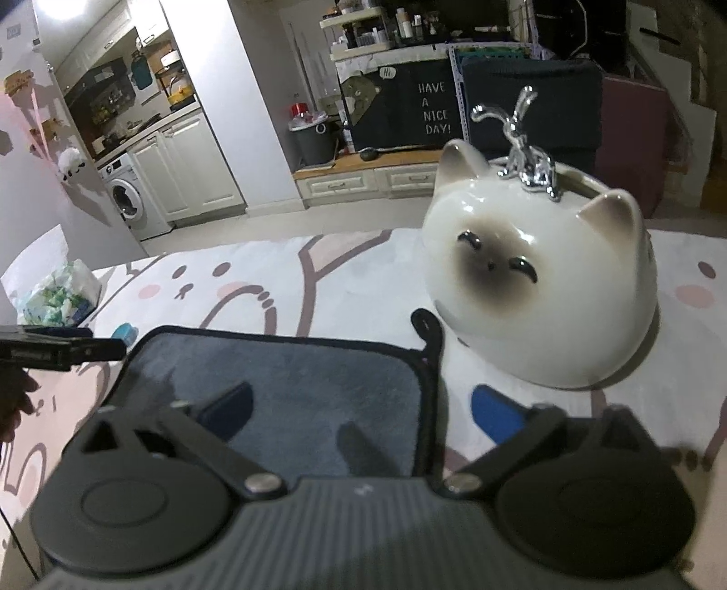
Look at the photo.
i need the depth for the spot at <581, 134>
Reply in plain English. -> About 68.0 centimeters from the camera.
i need the depth for the spot at <431, 179>
Reply in plain English. -> About 174.3 centimeters from the camera.
i need the depth for the spot at <467, 432>
Reply in plain English. -> About 18.4 centimeters from the camera.
i need the depth for the spot at <281, 35>
Reply in plain English. -> About 158.2 centimeters from the camera.
i need the depth for the spot at <534, 174>
Reply in plain English. -> About 15.3 centimeters from the camera.
i need the depth for the spot at <146, 322>
Reply in plain English. -> About 34.8 centimeters from the camera.
